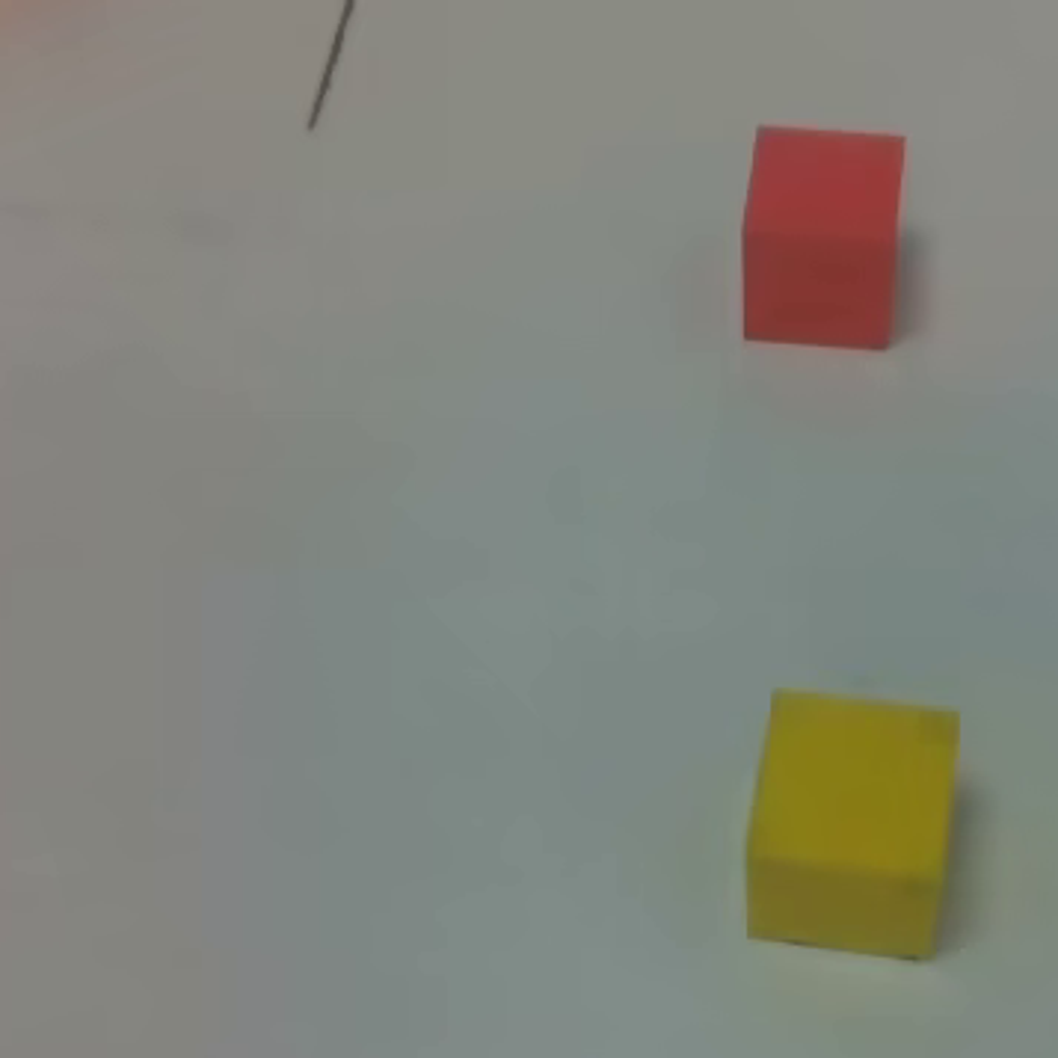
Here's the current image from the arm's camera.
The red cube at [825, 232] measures 4.0 cm across.
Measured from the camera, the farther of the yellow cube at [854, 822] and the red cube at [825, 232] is the red cube.
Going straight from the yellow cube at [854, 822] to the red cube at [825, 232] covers 18.1 cm.
